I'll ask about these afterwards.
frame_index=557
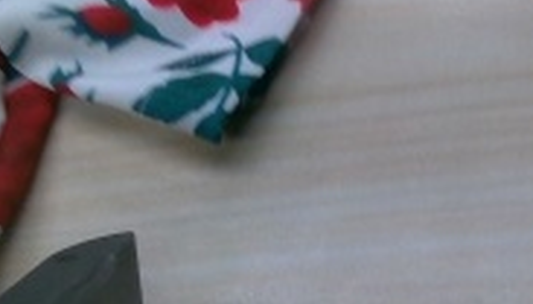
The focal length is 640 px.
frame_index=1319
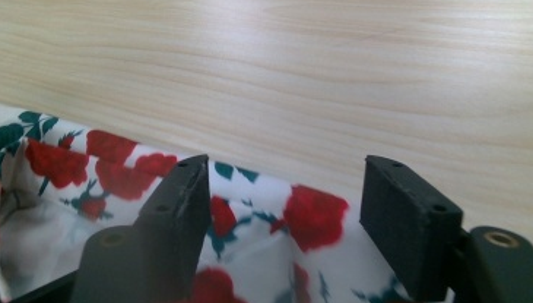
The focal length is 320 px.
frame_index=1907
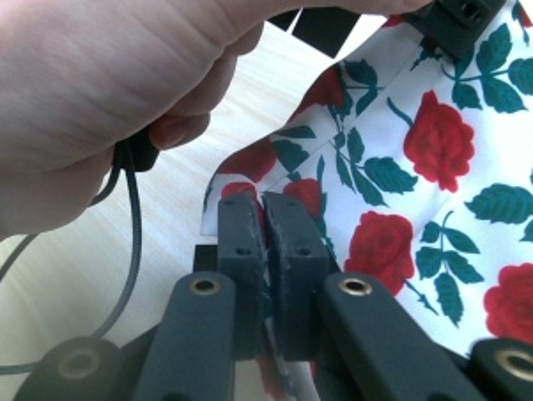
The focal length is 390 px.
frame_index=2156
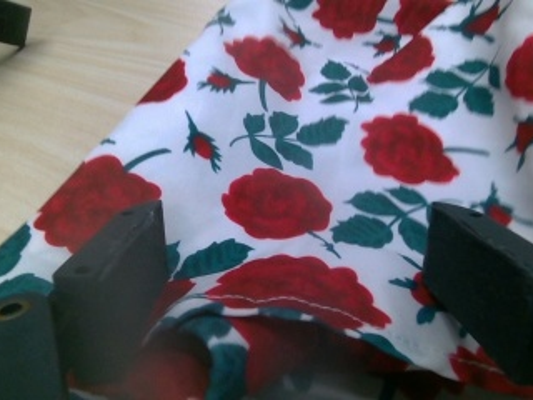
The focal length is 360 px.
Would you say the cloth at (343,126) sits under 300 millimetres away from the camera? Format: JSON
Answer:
{"value": true}
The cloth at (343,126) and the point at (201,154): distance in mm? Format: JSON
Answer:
{"value_mm": 66}
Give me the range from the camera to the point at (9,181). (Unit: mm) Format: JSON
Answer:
{"value_mm": 156}
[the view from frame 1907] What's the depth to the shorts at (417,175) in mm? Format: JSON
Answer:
{"value_mm": 170}
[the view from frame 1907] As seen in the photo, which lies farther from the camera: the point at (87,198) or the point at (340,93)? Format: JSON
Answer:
{"value": "point at (340,93)"}
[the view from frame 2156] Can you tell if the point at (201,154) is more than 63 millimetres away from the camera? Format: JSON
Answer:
{"value": true}
